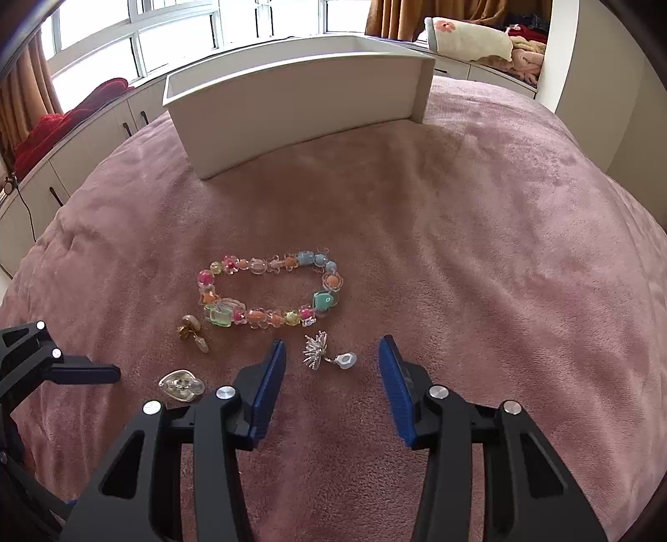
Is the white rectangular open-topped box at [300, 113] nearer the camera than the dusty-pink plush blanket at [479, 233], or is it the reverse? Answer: The dusty-pink plush blanket
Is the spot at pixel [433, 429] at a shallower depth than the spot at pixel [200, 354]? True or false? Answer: True
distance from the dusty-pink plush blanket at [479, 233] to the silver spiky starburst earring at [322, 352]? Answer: Approximately 0.134m
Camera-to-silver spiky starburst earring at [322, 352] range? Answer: Approximately 0.129m
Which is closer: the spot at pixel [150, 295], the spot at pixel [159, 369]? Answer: The spot at pixel [159, 369]
